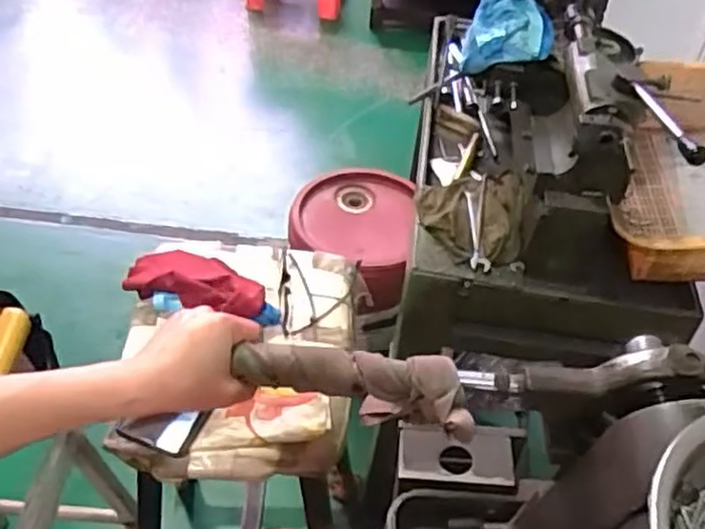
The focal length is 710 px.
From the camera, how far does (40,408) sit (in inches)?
17.43

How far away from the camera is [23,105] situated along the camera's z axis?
2430 millimetres

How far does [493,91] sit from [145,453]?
0.62 metres

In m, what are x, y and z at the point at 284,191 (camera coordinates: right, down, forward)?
(-0.200, -0.216, 2.093)

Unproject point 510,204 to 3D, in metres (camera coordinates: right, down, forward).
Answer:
(0.215, -0.082, 0.954)

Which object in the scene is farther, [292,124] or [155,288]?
[292,124]

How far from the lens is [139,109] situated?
2503 millimetres

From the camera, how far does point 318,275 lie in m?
0.91

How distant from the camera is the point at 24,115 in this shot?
2.38 metres

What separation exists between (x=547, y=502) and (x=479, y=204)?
1.578 feet

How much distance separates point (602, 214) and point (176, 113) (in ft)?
6.36

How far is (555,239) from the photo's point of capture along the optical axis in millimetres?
880

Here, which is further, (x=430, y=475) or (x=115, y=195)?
(x=115, y=195)

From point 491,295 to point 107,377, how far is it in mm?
545

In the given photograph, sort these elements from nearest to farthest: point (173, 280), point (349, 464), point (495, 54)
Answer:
point (173, 280)
point (495, 54)
point (349, 464)

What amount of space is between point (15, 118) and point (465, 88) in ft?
5.68

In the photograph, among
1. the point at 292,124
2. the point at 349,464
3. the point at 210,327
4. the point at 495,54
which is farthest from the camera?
the point at 292,124

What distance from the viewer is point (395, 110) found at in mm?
2294

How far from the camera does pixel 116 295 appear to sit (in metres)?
1.81

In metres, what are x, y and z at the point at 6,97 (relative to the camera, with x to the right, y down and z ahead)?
(-1.170, -0.564, 2.433)

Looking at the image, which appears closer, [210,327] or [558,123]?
[210,327]

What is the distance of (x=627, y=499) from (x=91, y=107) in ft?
7.86

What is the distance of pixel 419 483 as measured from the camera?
682mm
